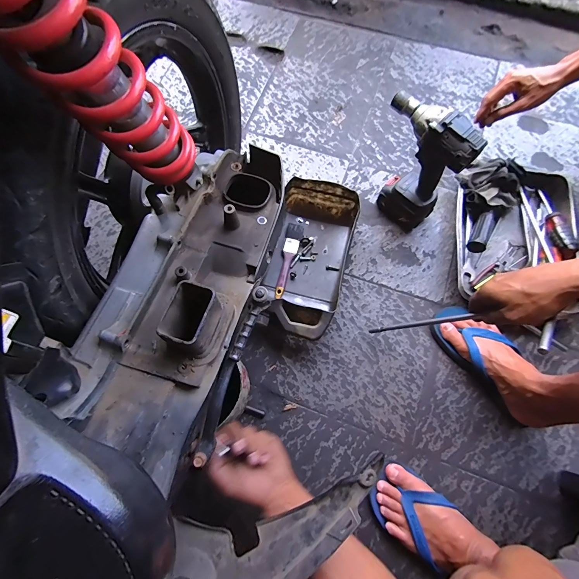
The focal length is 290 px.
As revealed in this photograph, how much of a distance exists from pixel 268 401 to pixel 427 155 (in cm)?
55.9

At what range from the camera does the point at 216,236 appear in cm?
33.1

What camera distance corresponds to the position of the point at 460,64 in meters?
0.842

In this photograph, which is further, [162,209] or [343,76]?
[343,76]

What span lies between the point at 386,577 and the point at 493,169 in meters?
0.778

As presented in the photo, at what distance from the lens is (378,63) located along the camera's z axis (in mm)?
851

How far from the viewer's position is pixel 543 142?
2.471 feet

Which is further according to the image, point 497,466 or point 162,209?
point 497,466

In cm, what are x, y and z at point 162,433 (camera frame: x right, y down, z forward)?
(-11.7, 13.3, 26.7)

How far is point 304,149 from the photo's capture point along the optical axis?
765 mm

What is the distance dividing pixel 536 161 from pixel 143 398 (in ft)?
3.259

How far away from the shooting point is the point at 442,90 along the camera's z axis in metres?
0.813

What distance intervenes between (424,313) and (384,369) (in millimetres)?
152

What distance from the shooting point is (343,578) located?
0.352 meters

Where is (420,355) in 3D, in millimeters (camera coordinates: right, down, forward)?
(274, 138, 611)

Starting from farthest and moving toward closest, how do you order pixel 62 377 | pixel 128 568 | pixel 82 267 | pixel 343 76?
pixel 343 76 → pixel 82 267 → pixel 62 377 → pixel 128 568

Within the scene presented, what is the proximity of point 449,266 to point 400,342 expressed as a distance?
213mm

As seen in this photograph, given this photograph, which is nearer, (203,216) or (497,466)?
(203,216)

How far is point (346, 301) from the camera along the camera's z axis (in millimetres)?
645

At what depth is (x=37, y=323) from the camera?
0.211 metres

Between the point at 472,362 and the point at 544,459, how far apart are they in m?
0.221

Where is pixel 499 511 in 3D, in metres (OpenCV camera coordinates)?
(0.385, 0.406, 0.534)

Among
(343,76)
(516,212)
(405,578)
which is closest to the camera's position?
(405,578)
